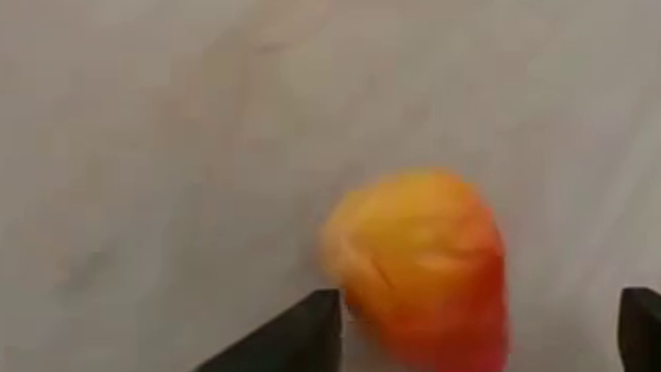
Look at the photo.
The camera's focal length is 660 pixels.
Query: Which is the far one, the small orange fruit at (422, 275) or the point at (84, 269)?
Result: point at (84, 269)
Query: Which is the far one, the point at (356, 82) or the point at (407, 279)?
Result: point at (356, 82)
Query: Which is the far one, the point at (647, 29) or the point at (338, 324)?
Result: point at (647, 29)
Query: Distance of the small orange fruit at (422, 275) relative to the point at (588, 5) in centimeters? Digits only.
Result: 7.9
